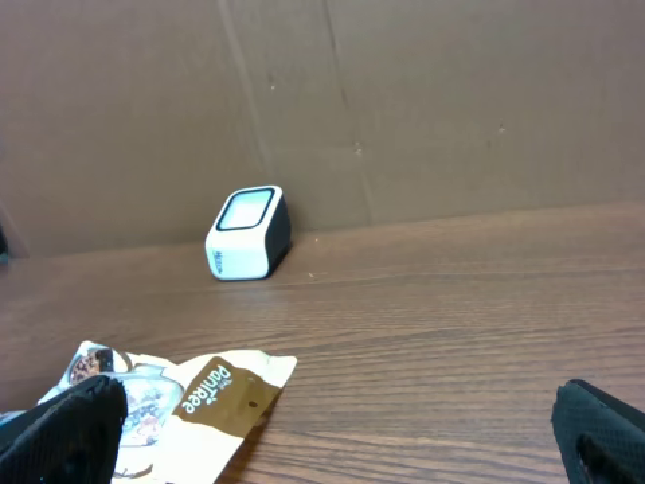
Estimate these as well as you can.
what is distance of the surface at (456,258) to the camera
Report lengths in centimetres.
50.6
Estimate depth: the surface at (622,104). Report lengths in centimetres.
48.4
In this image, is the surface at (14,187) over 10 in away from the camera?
Yes
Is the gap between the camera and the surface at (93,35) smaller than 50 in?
Yes
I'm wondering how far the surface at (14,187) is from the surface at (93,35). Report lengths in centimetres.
40.1
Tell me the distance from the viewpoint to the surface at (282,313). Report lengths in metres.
0.488
